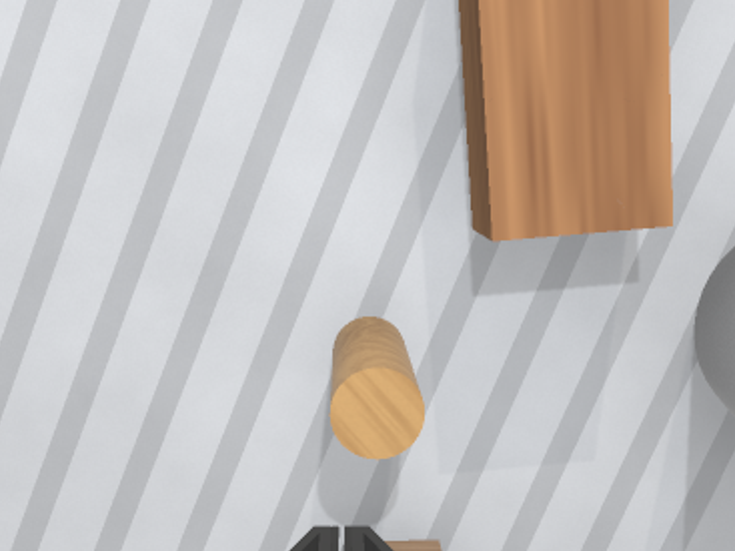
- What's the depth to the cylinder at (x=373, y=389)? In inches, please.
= 7.7
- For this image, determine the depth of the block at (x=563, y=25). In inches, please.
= 8.4
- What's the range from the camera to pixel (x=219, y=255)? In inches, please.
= 9.9
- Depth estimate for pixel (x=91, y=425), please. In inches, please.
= 10.2
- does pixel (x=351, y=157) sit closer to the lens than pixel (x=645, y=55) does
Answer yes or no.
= No.
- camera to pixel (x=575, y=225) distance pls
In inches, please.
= 8.7
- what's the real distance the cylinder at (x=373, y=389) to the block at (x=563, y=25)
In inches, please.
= 3.9
